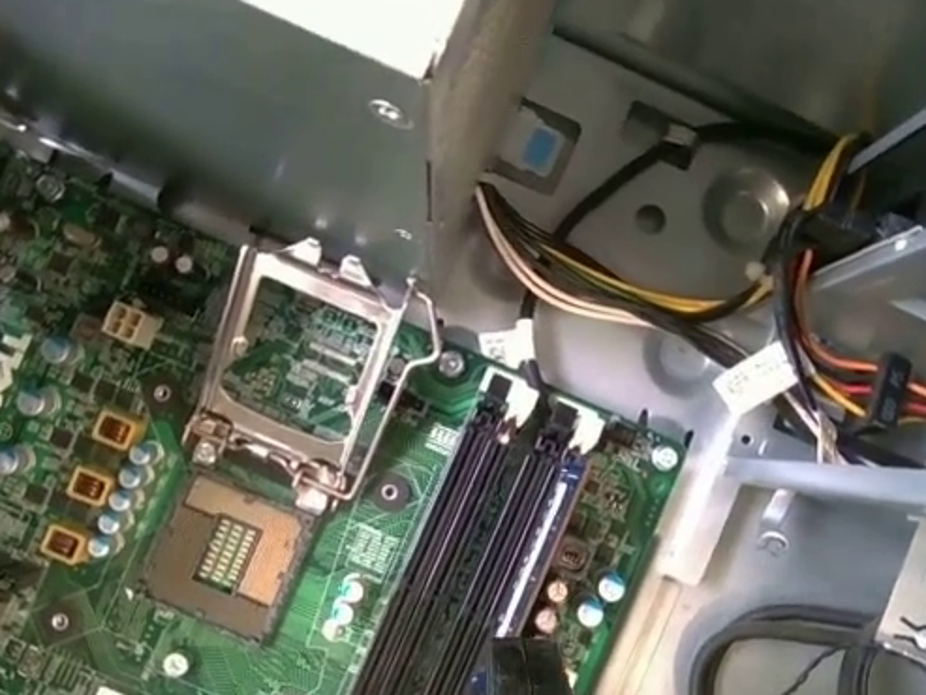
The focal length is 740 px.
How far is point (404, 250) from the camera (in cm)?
17.3
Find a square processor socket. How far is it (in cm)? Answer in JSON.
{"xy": [228, 555], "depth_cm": 22.3}
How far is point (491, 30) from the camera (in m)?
0.116
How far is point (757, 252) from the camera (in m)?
0.244
